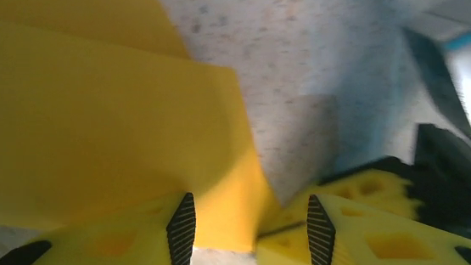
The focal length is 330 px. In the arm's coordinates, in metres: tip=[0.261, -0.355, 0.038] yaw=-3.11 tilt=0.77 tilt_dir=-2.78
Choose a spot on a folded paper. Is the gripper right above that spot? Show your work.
Folded paper: pixel (86, 121)
Where the gripper would land: (202, 175)
Gap right in the image ~ -0.032 m
Gap up in the image ~ 0.026 m
Image right, in the arm's axes = (cos(yaw), sin(yaw)) = (cos(-3.11), sin(-3.11)) = (-1.000, -0.032)
Image up, in the arm's axes = (-sin(yaw), cos(yaw)) = (0.032, -1.000)
Move = gap right * image right + gap up * image up = -0.032 * (-1.000, -0.032) + 0.026 * (0.032, -1.000) = (0.033, -0.025) m
New position = tip + move = (0.261, -0.355) + (0.033, -0.025) = (0.294, -0.380) m
Distance to move = sqrt(0.033**2 + (-0.025)**2) = 0.041 m
Lined up (within 0.02 m)? 0.041 >= 0.02, so no
